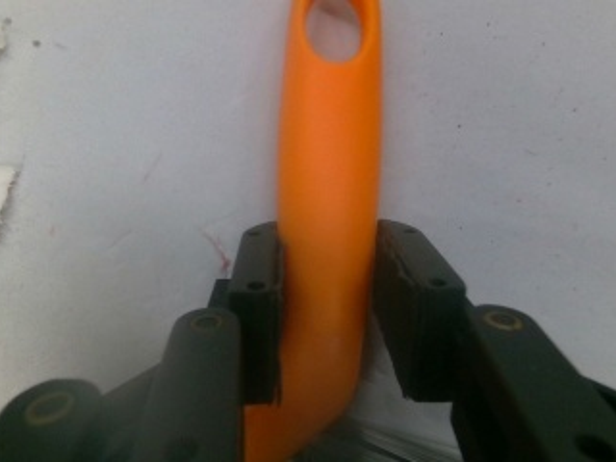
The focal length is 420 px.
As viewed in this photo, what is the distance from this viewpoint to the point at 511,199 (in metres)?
0.11

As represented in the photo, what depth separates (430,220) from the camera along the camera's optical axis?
0.365 ft

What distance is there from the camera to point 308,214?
8.4 cm

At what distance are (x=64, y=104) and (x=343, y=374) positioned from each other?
0.10 meters

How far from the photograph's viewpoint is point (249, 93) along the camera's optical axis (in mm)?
112

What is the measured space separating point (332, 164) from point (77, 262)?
0.233ft

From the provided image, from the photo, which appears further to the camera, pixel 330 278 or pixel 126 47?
pixel 126 47

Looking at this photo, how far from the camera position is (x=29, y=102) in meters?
0.11

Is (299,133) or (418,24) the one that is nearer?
(299,133)

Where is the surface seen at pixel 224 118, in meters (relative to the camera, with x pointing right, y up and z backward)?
(-0.023, 0.030, -0.111)

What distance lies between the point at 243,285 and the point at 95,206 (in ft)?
0.20

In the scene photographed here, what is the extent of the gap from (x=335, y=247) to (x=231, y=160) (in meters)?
0.04

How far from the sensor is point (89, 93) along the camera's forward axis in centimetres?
11.0

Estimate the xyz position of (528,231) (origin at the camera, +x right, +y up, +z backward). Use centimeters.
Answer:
(5.8, 0.0, -11.2)

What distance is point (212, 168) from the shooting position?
0.11 metres

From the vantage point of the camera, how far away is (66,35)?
111mm

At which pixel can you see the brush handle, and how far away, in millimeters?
(330, 193), 83 millimeters
